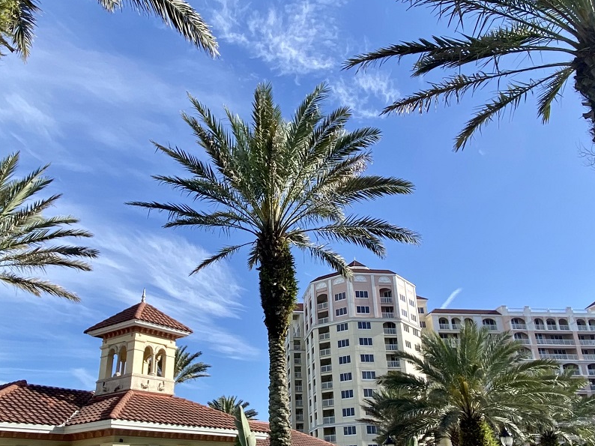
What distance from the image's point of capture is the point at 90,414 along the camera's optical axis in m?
23.9

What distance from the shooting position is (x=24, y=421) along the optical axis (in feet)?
73.9

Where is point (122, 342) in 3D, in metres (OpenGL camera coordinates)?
(-8.16, -5.60, -27.54)

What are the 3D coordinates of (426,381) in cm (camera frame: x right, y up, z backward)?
(725, -898, -3352)

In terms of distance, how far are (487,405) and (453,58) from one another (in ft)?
63.2

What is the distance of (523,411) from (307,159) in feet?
58.0

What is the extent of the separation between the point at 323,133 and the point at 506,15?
7041 mm

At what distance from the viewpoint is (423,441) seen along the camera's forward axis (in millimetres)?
31859

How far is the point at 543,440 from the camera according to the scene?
31.2 m

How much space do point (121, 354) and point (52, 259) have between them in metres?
8.84

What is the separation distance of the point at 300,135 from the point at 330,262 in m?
4.21

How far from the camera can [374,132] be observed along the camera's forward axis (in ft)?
57.4

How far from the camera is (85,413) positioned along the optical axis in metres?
24.3

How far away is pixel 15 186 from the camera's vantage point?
18.9 m

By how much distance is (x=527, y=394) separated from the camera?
26560mm

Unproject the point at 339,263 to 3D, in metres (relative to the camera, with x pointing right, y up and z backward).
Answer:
(1.29, -1.29, -18.47)

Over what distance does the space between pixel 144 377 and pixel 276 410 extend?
49.2 ft

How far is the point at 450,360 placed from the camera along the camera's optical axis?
1050 inches
